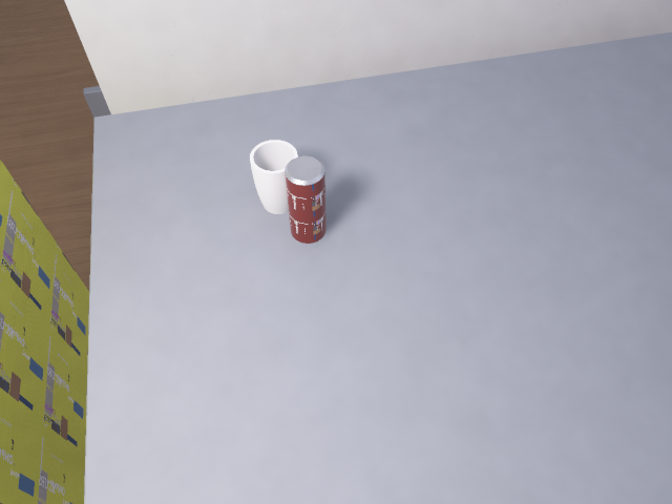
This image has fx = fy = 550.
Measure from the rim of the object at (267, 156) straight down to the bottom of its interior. roughly 92 mm
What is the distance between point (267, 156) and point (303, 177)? roughly 133 mm
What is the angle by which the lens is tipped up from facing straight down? roughly 36°
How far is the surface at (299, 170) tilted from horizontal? roughly 0°
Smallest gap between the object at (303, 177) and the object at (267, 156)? roughly 15 mm
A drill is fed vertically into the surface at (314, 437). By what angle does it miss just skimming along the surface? roughly 90°
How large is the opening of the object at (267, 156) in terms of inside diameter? roughly 58 mm
